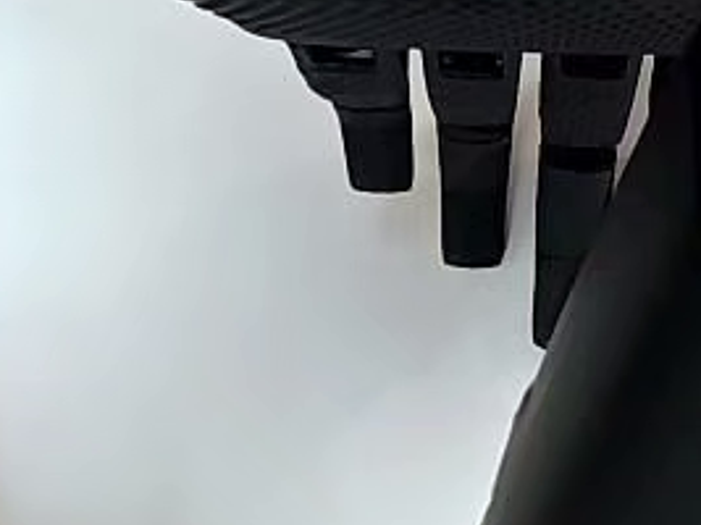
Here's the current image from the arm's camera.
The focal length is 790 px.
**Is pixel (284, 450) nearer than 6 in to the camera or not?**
No

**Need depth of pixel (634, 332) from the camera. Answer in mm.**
About 75 mm

